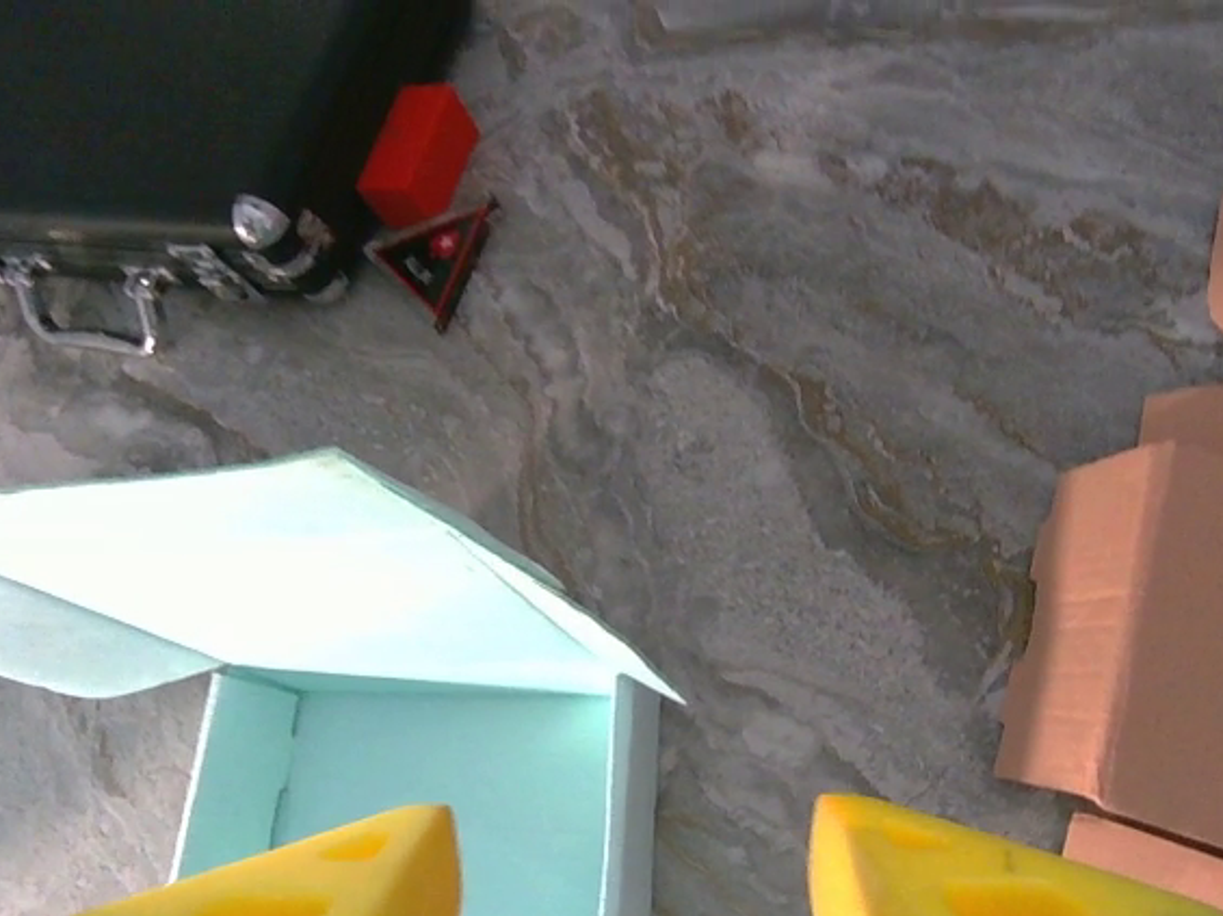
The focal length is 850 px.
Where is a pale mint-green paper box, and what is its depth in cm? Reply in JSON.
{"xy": [399, 661], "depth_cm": 27.1}
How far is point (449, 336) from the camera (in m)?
0.374
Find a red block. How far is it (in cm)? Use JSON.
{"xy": [418, 161], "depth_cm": 37.8}
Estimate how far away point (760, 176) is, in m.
0.351
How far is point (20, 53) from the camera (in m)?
0.452
